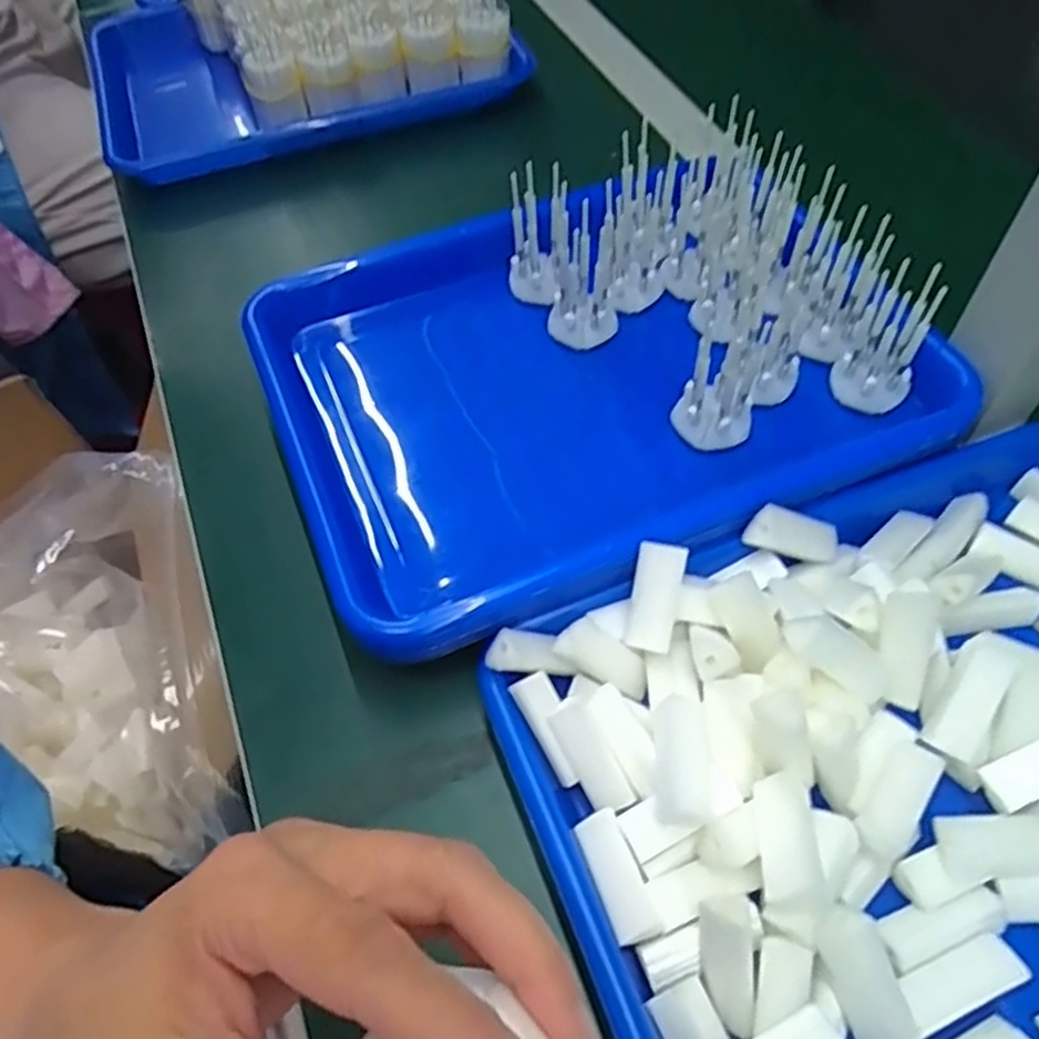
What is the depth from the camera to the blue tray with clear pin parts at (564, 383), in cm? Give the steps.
Opposite edges: (307, 528), (937, 266)
Physical span across the view ≈ 36.7 cm
Span in the image = sqrt((937 - 307)^2 + (528 - 266)^2) = 682 px
Focal length ≈ 790 px
Distance from the camera = focal length * physical span / span in the image = 790 * 36.7 / 682 = 42.5 cm
